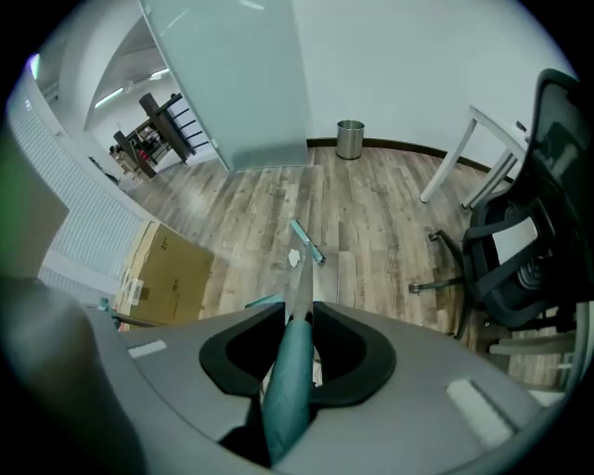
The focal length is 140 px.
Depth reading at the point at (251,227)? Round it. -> 0.97 m
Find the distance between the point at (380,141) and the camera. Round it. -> 1.16 m
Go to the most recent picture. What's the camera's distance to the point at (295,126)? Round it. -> 0.93 m
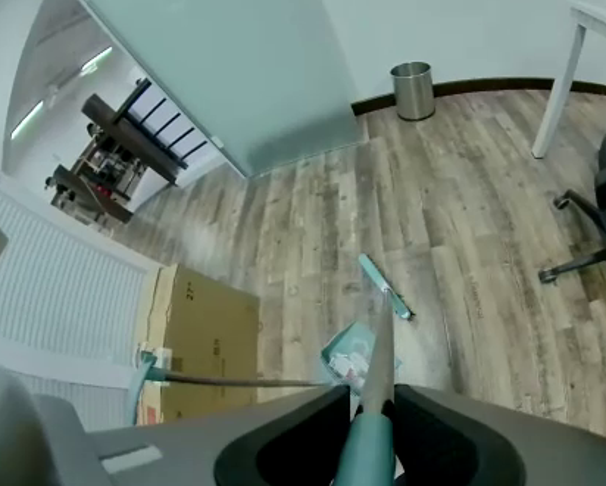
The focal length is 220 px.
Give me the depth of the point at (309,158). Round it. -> 1.48 m
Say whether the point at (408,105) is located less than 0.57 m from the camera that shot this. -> no
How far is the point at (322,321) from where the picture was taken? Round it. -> 0.89 m
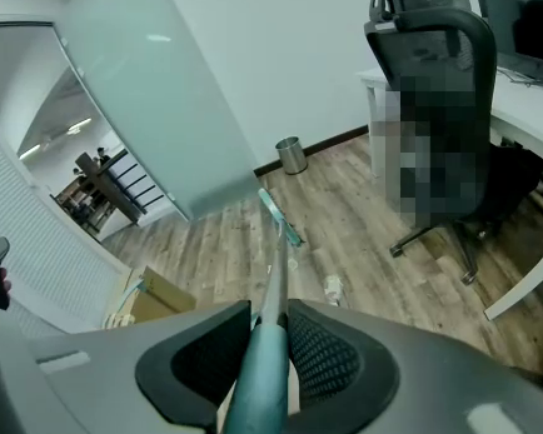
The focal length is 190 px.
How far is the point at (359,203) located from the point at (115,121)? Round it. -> 2.07 m
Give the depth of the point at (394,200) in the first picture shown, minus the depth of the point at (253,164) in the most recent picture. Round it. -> -1.05 m
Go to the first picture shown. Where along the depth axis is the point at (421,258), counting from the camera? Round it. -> 0.69 m
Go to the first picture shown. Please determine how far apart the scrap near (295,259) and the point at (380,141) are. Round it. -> 1.43 m
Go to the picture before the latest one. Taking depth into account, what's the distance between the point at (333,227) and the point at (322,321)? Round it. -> 0.46 m
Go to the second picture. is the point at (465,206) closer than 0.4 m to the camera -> no
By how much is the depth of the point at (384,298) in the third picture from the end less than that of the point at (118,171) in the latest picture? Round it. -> 1.36 m
